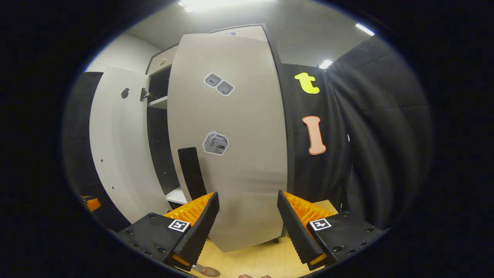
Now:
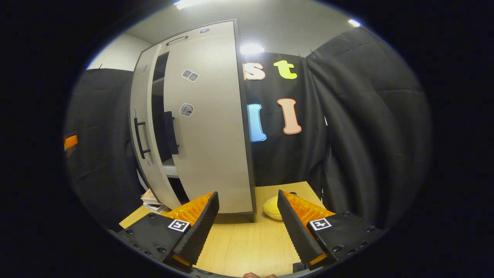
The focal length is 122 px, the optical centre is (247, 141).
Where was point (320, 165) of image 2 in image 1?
[342, 183]
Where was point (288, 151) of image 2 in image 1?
[312, 172]
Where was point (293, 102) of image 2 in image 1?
[318, 119]
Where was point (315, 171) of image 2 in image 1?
[336, 189]
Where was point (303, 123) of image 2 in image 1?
[327, 142]
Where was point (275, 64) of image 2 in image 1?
[296, 77]
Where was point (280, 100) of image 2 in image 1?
[305, 118]
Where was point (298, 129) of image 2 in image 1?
[323, 148]
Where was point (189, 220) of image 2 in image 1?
on the gripper
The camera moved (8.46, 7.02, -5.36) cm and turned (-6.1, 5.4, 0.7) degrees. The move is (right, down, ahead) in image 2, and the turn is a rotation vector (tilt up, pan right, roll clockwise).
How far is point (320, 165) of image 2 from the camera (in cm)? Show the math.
In image 1: (342, 183)
Lens distortion: too large to triangulate
Estimated depth: about 85.5 cm
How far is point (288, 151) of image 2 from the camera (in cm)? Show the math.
In image 1: (312, 172)
Lens distortion: too large to triangulate
Estimated depth: about 87.2 cm
